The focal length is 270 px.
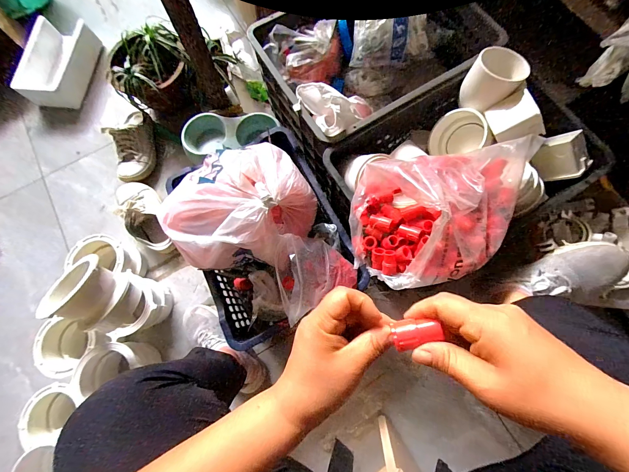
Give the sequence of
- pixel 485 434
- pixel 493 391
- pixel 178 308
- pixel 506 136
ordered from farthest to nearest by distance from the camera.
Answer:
pixel 178 308 > pixel 485 434 > pixel 506 136 > pixel 493 391

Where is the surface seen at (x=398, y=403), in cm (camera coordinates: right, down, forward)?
(21.0, 41.9, 67.7)

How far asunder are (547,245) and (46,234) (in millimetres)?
1304

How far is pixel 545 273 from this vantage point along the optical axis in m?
0.491

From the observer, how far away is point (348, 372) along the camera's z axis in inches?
8.29

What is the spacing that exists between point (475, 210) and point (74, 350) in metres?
0.946

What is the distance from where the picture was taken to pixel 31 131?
94.0cm

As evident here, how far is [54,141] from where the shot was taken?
0.942 meters

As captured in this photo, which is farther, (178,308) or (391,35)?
(178,308)

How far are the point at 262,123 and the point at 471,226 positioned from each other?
1.958ft

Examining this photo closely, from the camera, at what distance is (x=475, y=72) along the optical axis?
21.22 inches

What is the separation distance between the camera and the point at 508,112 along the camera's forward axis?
20.78 inches

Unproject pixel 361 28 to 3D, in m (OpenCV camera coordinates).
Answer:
(0.113, -0.501, 0.652)

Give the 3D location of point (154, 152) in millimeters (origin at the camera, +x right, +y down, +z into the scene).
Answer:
(-509, -268, 863)

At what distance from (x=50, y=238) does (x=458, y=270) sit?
44.01 inches

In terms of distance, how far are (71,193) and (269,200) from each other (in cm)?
80.8

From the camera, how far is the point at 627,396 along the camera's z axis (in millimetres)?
165

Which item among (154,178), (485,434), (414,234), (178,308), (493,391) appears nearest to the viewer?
(493,391)

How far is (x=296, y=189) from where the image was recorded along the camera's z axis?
1.579 ft

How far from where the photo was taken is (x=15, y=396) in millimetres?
784

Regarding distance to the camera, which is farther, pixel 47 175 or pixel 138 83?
pixel 47 175

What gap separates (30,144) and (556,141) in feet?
4.898

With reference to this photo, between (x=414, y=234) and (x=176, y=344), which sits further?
(x=176, y=344)
